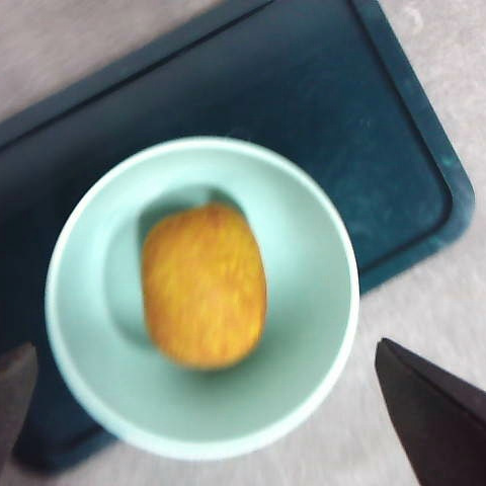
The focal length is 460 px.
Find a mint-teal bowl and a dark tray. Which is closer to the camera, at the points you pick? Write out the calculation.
Mint-teal bowl: pixel (322, 334), depth ≈ 19.2 cm
Dark tray: pixel (352, 120), depth ≈ 23.6 cm
Compare the depths: 19.2 < 23.6
Closer to the camera: mint-teal bowl
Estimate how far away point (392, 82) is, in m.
0.235
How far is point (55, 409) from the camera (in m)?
0.229
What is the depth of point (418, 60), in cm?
24.1
